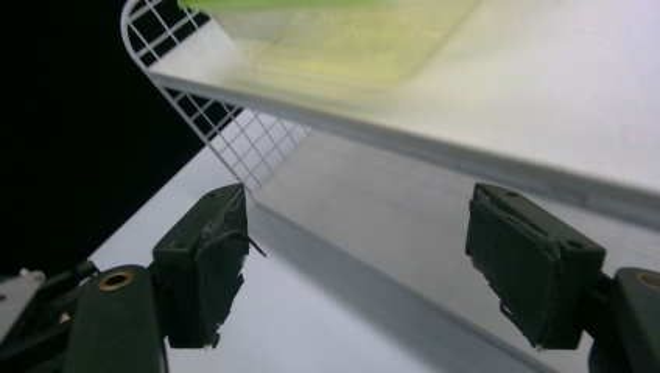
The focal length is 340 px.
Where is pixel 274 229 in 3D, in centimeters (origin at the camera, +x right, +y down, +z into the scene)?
(-6.5, 5.1, 40.3)

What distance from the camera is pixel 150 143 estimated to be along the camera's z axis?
0.704 meters

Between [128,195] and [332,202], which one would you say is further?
[128,195]

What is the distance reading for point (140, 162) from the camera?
0.705 metres

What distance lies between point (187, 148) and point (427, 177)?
59.7 cm

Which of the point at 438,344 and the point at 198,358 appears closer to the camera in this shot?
the point at 438,344

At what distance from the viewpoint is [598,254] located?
0.209 feet

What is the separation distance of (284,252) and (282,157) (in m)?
0.155

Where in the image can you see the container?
(343, 39)

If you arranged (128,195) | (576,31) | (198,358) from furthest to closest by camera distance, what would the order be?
(128,195)
(198,358)
(576,31)

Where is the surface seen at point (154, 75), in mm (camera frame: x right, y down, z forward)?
(-155, -99, 299)

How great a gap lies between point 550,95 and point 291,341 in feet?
0.926

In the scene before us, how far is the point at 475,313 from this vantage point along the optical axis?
250mm

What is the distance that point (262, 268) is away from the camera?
1.229 feet

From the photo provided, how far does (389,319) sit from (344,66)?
213 mm

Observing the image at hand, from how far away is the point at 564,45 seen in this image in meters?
0.126

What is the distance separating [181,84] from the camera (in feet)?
0.880

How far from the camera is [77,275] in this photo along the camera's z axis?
0.348 m
